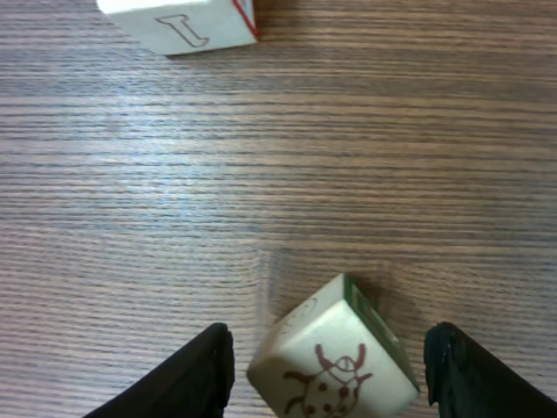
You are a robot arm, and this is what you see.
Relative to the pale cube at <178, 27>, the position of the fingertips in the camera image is lower.
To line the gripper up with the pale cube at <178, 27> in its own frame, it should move 4.1 centimeters left and 7.2 centimeters up.
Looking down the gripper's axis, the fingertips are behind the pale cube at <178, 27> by 3.9 centimeters.
